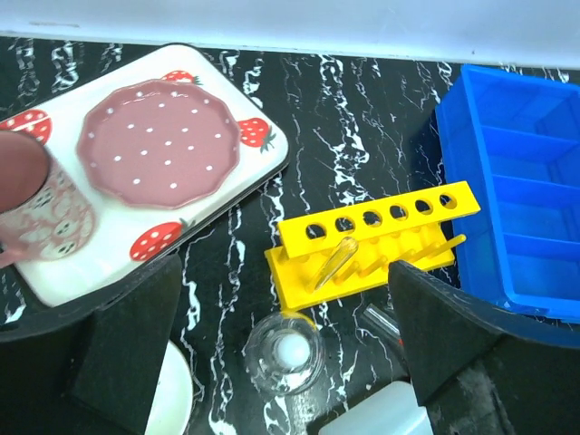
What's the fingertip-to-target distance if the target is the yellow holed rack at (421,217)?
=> The gap is 0.270 metres.
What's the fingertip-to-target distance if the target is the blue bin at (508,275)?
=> The gap is 0.325 metres.
